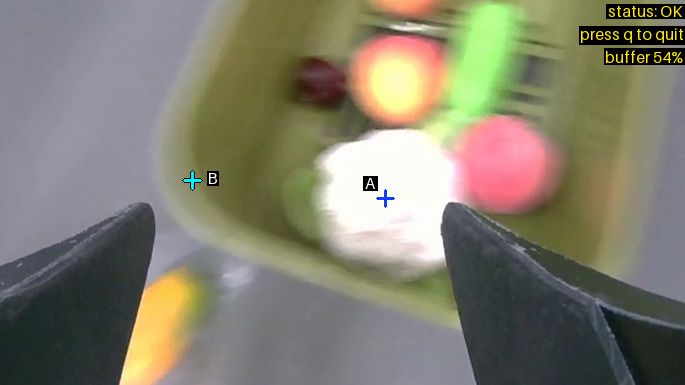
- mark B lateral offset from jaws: 73 mm left
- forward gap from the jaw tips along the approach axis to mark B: 106 mm
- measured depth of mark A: 350 mm
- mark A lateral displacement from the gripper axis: 59 mm right
